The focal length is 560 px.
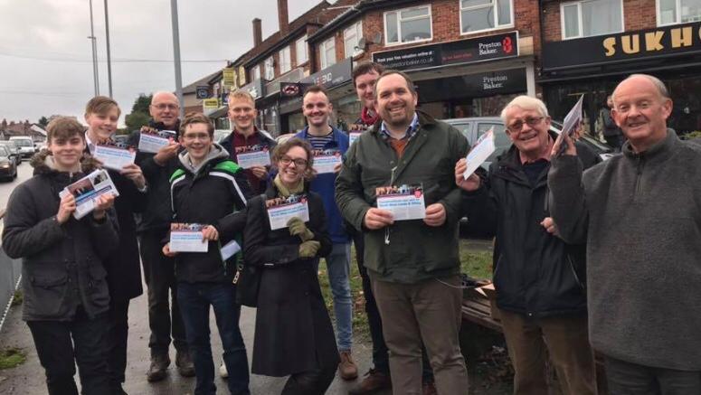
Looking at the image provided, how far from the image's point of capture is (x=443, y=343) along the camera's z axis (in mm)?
3123

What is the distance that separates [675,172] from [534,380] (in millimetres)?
1356

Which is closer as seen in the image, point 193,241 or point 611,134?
point 193,241

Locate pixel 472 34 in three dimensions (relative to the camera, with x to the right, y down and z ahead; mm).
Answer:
(4614, -6152, 21109)

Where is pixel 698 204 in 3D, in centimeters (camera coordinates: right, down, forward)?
(136, 3, 218)

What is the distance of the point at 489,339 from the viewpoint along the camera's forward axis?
436 centimetres

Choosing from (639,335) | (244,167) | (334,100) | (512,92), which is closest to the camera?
(639,335)

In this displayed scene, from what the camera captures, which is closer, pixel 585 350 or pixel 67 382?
pixel 585 350

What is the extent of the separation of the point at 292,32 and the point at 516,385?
3117 centimetres

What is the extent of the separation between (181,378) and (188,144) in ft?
6.49

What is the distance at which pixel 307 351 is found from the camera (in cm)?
337

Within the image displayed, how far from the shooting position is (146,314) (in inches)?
251

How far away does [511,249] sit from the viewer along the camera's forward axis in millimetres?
2928

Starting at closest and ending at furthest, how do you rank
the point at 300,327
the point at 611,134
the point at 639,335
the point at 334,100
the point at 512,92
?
the point at 639,335 → the point at 300,327 → the point at 611,134 → the point at 512,92 → the point at 334,100

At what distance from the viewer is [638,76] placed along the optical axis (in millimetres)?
2377

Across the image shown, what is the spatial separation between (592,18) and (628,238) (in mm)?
19577

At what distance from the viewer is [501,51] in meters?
19.8

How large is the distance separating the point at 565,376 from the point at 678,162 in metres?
1.22

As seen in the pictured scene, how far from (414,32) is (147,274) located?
1980 cm

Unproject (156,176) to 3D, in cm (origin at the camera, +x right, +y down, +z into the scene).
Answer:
(-148, -16, 426)

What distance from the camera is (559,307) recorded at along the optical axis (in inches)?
108

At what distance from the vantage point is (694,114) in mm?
18094
